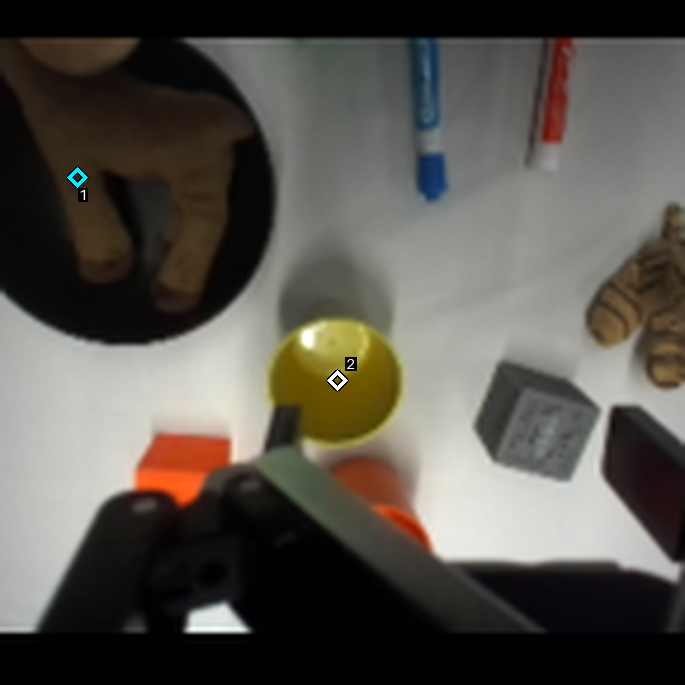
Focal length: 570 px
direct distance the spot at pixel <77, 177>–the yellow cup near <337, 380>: 20.8 cm
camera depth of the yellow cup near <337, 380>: 40.9 cm
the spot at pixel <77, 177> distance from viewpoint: 30.2 cm
